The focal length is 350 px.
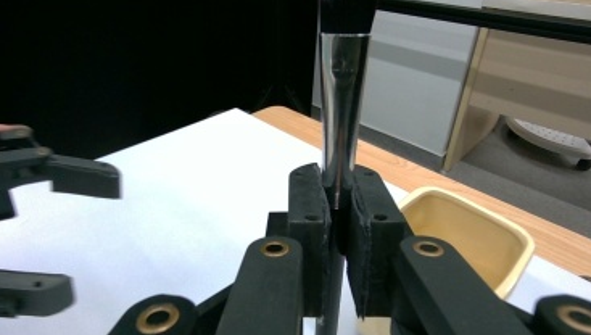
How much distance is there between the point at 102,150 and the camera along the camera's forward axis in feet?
4.20

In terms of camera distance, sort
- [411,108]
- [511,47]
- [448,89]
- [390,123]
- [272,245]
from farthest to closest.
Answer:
[390,123] → [411,108] → [448,89] → [511,47] → [272,245]

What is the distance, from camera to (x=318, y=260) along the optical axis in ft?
0.26

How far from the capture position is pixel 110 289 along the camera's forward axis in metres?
0.31

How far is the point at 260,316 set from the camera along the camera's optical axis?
0.176ft

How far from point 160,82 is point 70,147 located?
1.283ft

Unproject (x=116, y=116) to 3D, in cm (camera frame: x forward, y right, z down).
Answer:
(127.5, -64.8, -18.3)

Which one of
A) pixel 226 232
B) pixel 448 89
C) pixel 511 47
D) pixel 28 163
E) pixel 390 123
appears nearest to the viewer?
pixel 28 163

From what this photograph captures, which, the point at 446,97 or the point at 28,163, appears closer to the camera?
the point at 28,163

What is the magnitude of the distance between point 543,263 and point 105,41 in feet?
4.26

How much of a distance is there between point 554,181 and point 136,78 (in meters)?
1.76

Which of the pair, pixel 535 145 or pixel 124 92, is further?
pixel 535 145

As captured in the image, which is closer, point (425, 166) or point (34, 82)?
point (34, 82)

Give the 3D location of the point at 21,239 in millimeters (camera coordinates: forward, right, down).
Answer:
(359, -281, 74)

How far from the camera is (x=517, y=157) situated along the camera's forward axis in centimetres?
165.1

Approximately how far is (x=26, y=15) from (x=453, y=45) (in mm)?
1376

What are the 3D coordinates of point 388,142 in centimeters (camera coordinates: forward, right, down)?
(167.1, 44.8, -11.9)

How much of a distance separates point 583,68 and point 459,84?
0.38 m

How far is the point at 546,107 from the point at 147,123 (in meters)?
1.47

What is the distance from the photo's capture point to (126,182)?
44.2 cm

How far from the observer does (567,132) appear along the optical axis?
3.900 ft

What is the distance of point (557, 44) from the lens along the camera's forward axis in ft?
3.60

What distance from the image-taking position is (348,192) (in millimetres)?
95
